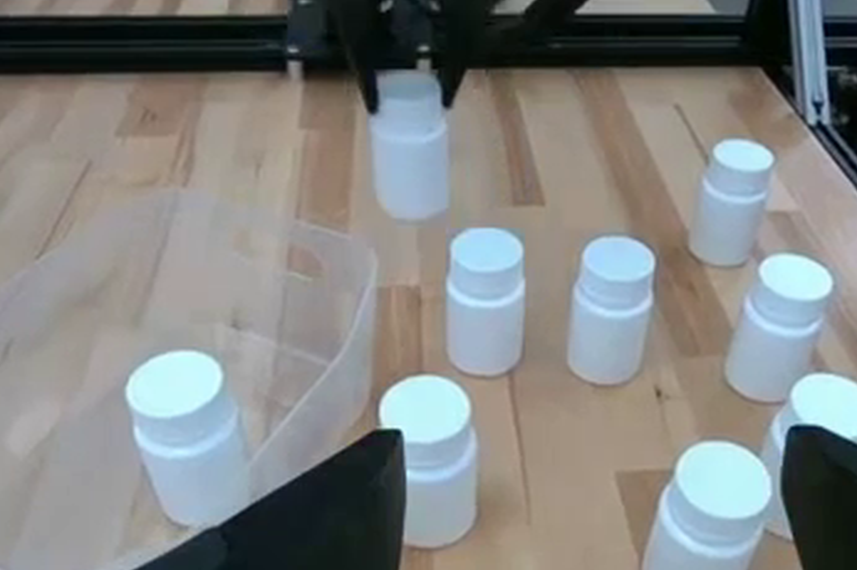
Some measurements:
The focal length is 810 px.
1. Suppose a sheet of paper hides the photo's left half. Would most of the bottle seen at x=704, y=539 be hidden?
no
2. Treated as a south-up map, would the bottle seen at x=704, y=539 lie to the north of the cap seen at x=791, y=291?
yes
